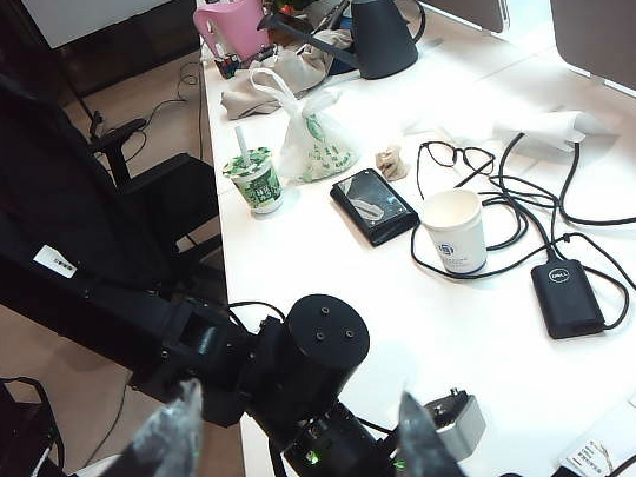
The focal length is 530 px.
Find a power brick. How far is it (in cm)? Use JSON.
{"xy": [567, 298], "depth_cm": 55.7}
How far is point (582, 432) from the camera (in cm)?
46.2
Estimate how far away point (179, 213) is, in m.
1.735
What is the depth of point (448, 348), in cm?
58.3
